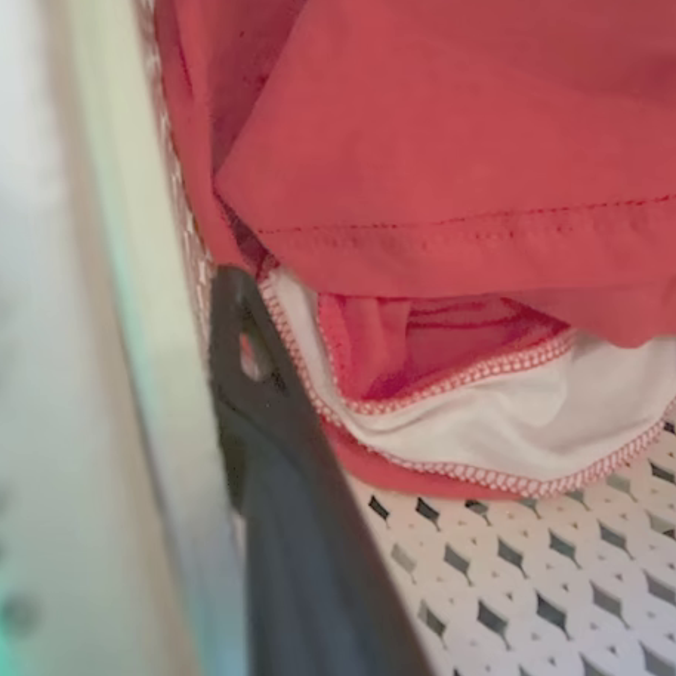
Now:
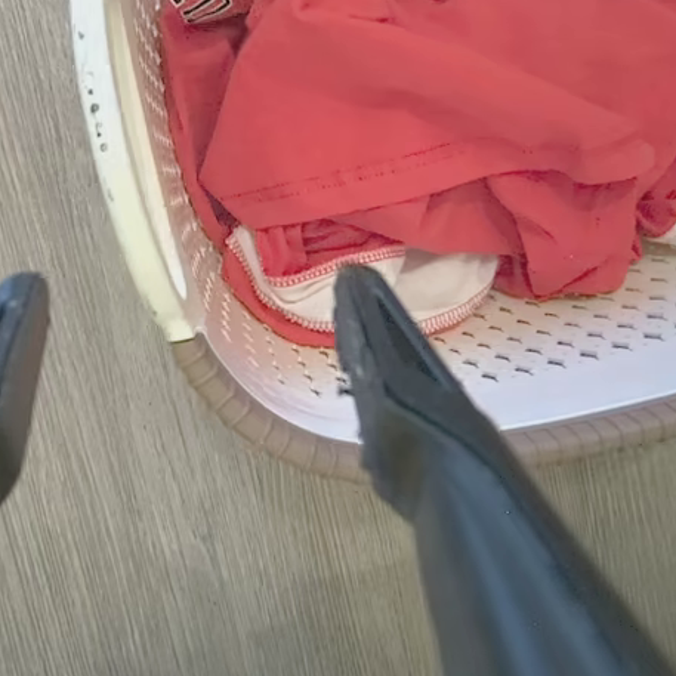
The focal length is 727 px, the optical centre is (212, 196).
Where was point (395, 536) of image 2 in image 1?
hidden
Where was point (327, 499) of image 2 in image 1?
hidden
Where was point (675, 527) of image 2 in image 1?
hidden
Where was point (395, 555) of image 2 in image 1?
hidden
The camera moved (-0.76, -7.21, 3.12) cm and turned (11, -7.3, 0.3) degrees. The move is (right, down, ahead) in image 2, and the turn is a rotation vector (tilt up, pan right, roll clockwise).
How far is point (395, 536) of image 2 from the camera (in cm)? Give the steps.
Match in image 1: hidden, so can't triangulate
Estimated depth ≈ 37.7 cm
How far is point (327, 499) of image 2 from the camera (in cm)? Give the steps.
Match in image 1: hidden, so can't triangulate
Estimated depth ≈ 37.6 cm
